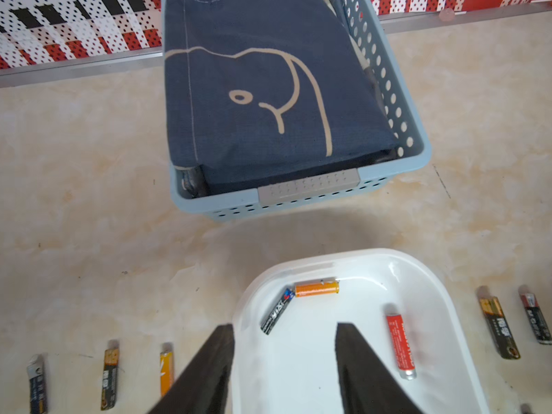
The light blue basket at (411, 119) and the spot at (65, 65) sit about 48 centimetres from each other.
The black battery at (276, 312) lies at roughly 22 centimetres from the camera.
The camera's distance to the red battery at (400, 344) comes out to 21 centimetres.
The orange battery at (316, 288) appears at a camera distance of 22 centimetres.
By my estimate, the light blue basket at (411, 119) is 20 centimetres from the camera.
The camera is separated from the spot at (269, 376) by 21 centimetres.
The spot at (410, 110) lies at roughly 20 centimetres from the camera.
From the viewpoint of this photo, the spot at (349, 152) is 19 centimetres away.
